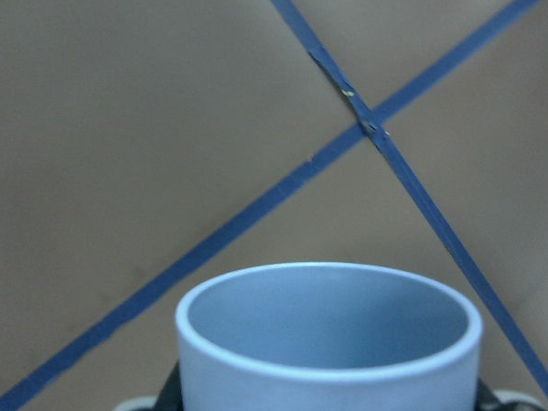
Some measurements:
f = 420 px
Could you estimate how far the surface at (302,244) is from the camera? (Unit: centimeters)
About 22.6 cm.
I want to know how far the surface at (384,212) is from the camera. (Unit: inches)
About 9.3 in.
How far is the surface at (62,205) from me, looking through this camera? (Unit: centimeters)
About 20.3 cm.
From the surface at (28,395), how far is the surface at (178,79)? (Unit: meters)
About 0.167 m.
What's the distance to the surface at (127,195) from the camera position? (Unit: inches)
About 8.2 in.
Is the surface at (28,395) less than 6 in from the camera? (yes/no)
No.
